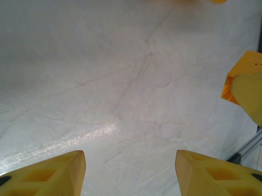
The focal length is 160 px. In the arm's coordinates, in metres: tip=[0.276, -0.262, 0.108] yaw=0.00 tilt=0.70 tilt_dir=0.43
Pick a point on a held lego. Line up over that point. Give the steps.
Held lego: pixel (240, 77)
Where the gripper would land: (75, 120)
Error right in the picture: about 0.092 m
Error up in the picture: about 0.045 m
Picture right, in the arm's axes = (cos(yaw), sin(yaw)) = (cos(0.00), sin(0.00)) = (1.000, 0.000)
Picture up, in the arm's axes = (-sin(yaw), cos(yaw)) = (0.000, 1.000)
Move = error right * picture right + error up * picture up = 0.092 * (1.000, 0.000) + 0.045 * (0.000, 1.000) = (0.092, 0.045) m
Goal = tip + move = (0.276, -0.262) + (0.092, 0.045) = (0.368, -0.217) m
Length of the move = sqrt(0.092^2 + 0.045^2) = 0.102 m
Already lined up (within 0.02 m)? 0.102 >= 0.02, so no
